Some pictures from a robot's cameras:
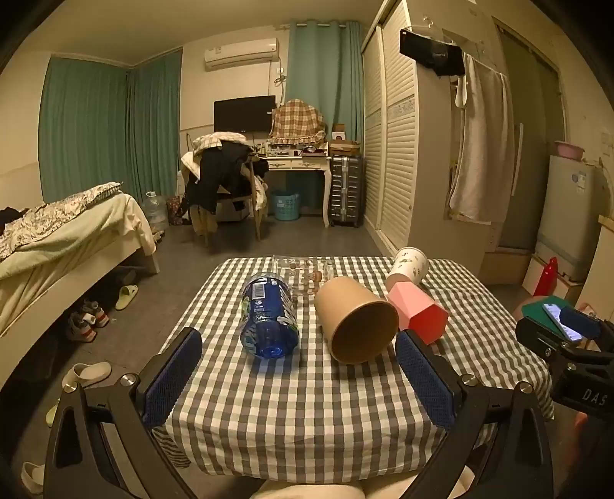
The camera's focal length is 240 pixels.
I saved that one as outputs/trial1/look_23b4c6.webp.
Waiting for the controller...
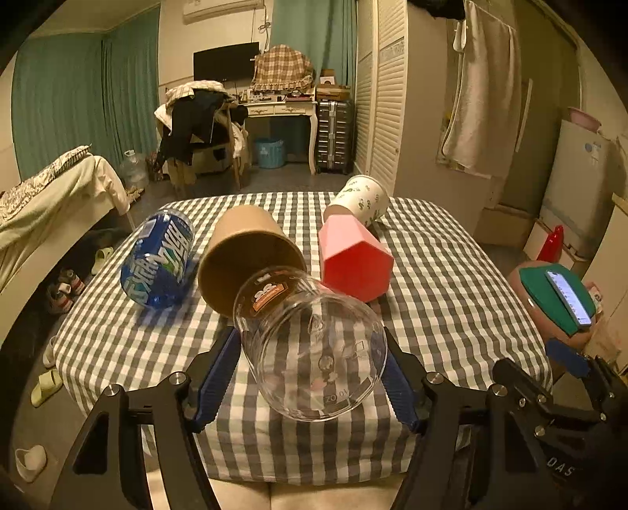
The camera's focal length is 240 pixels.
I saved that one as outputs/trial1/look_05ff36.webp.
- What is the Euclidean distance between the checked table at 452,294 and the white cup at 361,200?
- About 0.155 m
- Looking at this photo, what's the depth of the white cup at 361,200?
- About 0.285 m
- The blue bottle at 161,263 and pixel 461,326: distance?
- About 0.283 m
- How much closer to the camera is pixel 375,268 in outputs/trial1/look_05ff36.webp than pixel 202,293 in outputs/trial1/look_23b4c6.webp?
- 0.201 m
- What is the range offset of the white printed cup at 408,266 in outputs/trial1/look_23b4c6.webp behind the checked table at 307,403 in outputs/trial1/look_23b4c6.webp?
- About 0.149 m
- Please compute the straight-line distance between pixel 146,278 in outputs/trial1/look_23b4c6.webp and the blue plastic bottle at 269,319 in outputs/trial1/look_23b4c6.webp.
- About 1.544 m
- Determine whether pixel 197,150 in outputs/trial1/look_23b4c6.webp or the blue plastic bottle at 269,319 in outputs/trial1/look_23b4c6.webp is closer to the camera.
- The blue plastic bottle at 269,319 in outputs/trial1/look_23b4c6.webp
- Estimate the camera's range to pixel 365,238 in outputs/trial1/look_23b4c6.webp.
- About 2.060 m
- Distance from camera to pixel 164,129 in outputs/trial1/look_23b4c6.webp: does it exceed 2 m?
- Yes
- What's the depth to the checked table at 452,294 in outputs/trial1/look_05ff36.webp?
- About 0.225 m
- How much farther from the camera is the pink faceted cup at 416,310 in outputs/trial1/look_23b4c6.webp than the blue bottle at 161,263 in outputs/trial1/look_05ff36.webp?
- 0.071 m
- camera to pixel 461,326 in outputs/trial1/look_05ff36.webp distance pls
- About 0.194 m
